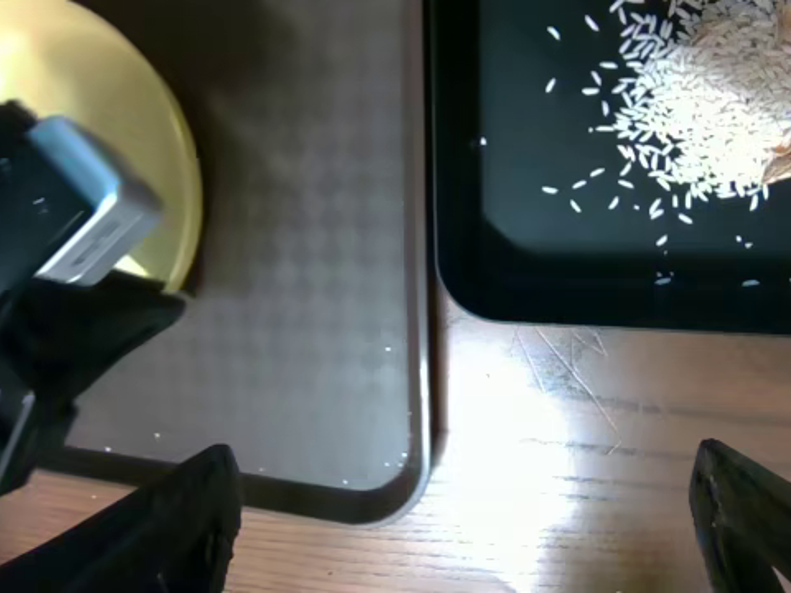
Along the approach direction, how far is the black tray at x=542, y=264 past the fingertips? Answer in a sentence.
The gripper's remaining advance to be level with the black tray at x=542, y=264 is 15.3 centimetres.
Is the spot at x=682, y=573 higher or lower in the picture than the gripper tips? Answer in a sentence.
In the picture, the spot at x=682, y=573 appears lower than the gripper tips.
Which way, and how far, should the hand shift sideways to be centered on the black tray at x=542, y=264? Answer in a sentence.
To line the gripper up with the black tray at x=542, y=264, it needs to move 3.9 centimetres right.
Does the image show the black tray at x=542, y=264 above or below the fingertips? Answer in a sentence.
In the image, the black tray at x=542, y=264 is above the fingertips.
